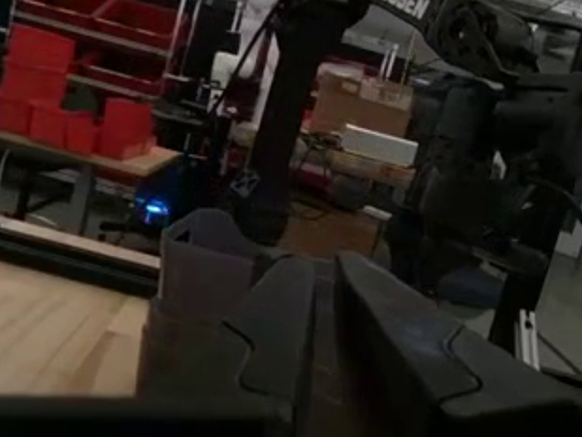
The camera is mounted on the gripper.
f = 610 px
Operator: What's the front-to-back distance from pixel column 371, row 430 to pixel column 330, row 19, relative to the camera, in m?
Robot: 0.566 meters
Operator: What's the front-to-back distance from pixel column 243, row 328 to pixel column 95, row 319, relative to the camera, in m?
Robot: 0.603 meters
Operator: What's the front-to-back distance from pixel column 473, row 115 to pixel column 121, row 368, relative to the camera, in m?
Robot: 0.104 meters
